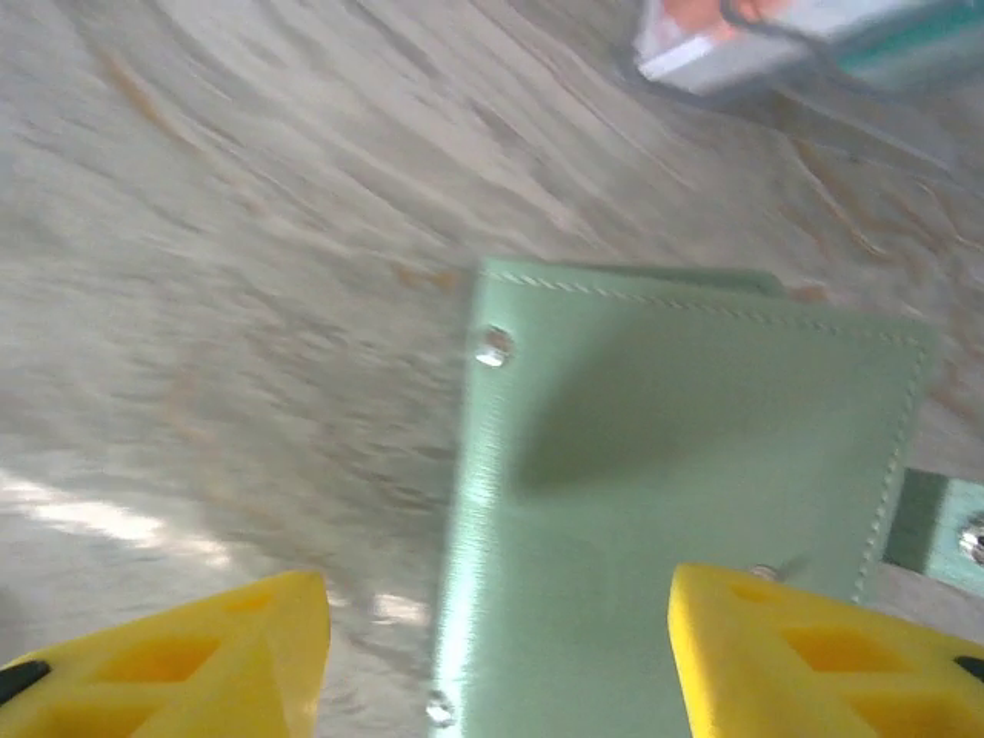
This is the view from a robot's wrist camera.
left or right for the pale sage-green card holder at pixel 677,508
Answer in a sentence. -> In this image, the pale sage-green card holder at pixel 677,508 sits on the gripper's right.
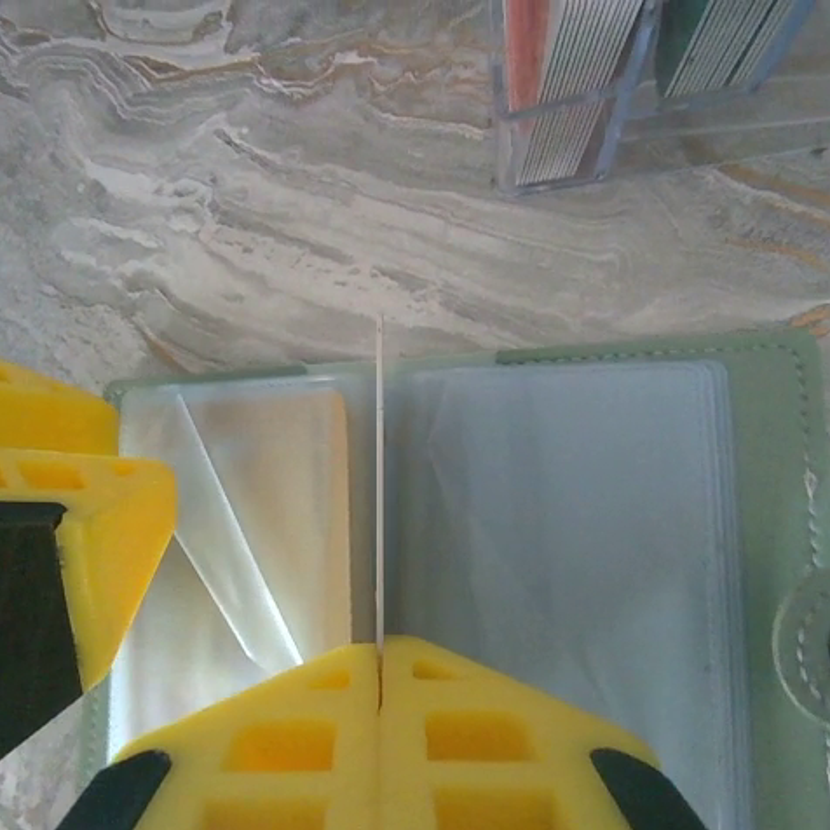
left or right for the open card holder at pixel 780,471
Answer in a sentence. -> In this image, the open card holder at pixel 780,471 sits on the gripper's right.
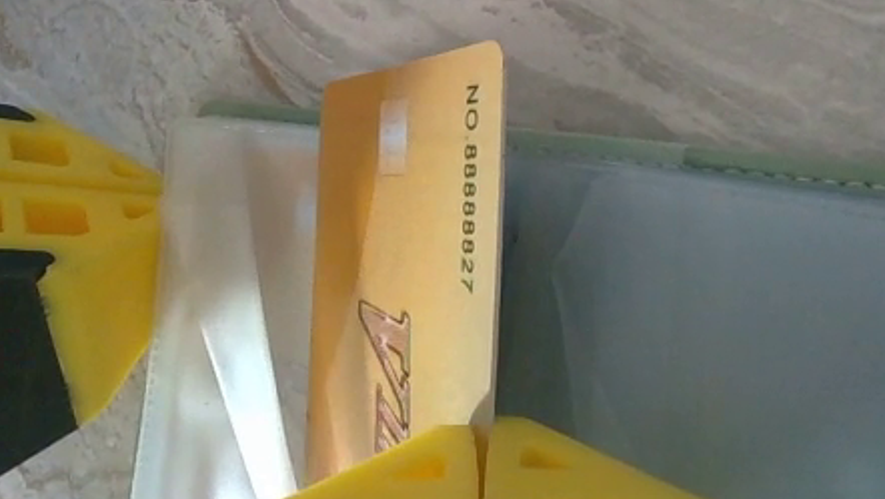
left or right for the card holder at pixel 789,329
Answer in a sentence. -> In this image, the card holder at pixel 789,329 sits on the gripper's right.
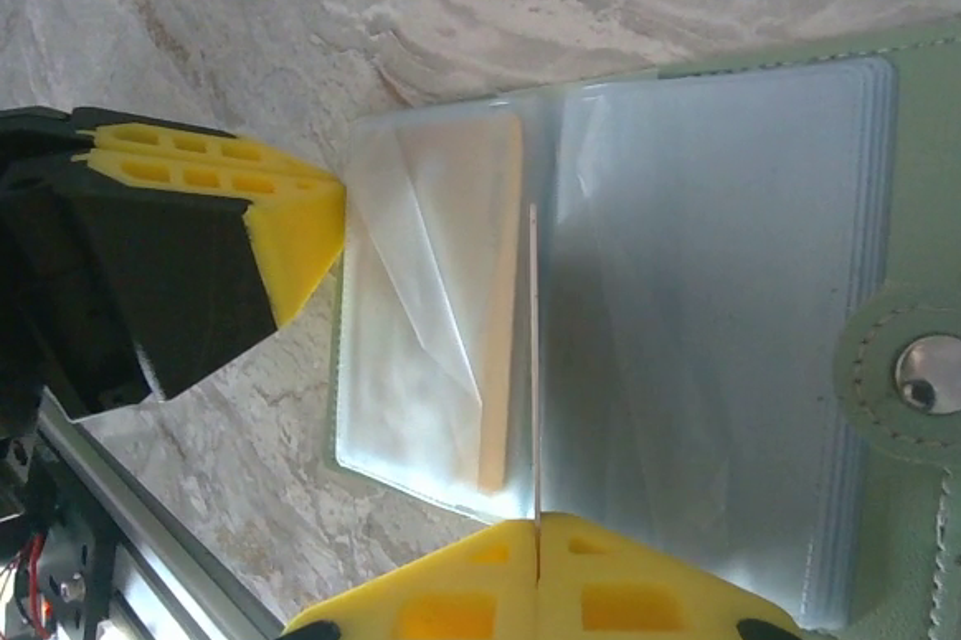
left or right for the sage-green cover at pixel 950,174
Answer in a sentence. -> In this image, the sage-green cover at pixel 950,174 sits on the gripper's right.
